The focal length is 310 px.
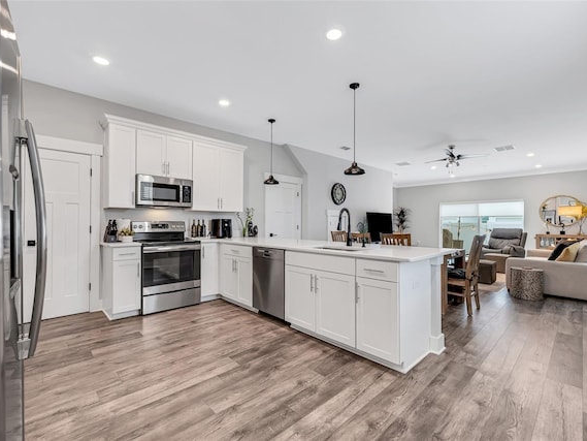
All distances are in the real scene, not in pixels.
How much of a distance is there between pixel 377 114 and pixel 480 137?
90.9 inches

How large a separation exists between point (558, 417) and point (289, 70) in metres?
3.36

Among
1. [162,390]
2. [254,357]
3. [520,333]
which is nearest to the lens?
[162,390]

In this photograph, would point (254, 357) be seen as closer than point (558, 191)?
Yes

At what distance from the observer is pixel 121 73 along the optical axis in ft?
10.4

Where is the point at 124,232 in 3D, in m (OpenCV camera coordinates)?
(-2.10, 0.15, 3.79)

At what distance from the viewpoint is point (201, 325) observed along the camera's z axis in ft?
10.8

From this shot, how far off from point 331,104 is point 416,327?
2848mm

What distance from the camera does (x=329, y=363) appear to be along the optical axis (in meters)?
2.46

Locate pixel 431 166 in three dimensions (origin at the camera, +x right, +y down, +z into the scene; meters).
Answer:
(3.55, -1.38, 7.88)

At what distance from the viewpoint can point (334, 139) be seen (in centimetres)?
561

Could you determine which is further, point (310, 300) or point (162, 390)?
point (310, 300)

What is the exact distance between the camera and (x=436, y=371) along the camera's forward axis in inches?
92.2

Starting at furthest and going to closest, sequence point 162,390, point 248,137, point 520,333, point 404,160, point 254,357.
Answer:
point 404,160, point 248,137, point 520,333, point 254,357, point 162,390

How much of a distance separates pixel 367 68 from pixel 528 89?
1.94 m

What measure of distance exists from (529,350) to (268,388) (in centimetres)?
234

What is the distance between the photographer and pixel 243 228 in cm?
519

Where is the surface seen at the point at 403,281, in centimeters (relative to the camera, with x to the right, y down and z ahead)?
(83, 46, 230)

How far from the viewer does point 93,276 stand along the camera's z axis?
12.4 feet

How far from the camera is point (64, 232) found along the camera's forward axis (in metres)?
3.56

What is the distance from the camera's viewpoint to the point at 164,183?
159 inches

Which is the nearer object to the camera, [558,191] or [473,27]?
[473,27]

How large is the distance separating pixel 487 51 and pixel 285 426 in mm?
3328
